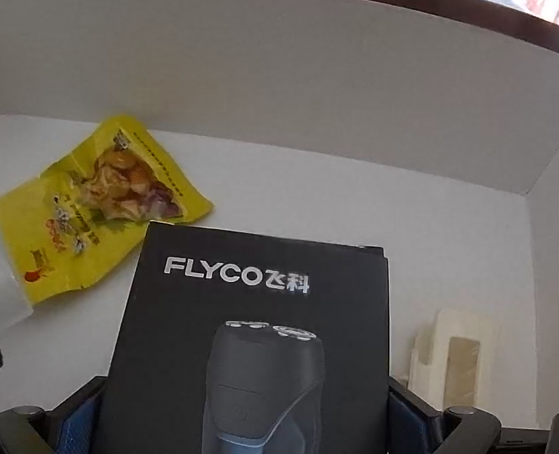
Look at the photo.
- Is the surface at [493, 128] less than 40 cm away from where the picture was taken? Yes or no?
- yes
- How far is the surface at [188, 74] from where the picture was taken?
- 25.0 cm
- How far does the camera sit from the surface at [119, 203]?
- 23.9 cm
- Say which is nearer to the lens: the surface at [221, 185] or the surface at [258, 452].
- the surface at [258, 452]
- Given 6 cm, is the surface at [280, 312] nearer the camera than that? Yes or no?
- no
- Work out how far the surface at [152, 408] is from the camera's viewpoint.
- 10.1 cm
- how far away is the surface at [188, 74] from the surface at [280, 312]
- 17.2 cm
